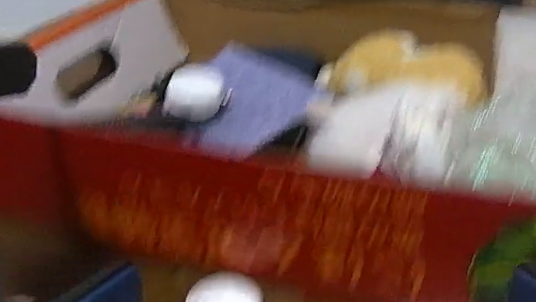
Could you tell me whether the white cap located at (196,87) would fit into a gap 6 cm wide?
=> Yes
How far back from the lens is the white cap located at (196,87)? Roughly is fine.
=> Approximately 30 cm.
